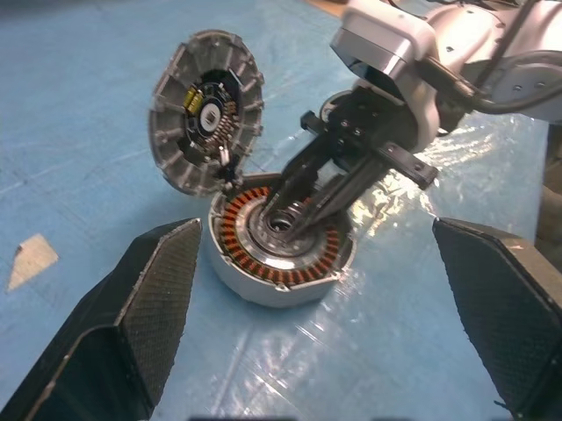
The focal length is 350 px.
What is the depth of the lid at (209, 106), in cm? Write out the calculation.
Real span ≈ 8.8 cm
Edge pixels: (170, 183), (242, 43)
Span in pixels = √((242 - 170)² + (183 - 43)²) = 157 px
Depth = focal length · real span / span in pixels = 350 · 8.8 / 157 = 19.6 cm
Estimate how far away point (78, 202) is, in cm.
23.8
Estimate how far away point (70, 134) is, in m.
0.281
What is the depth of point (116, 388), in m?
0.062
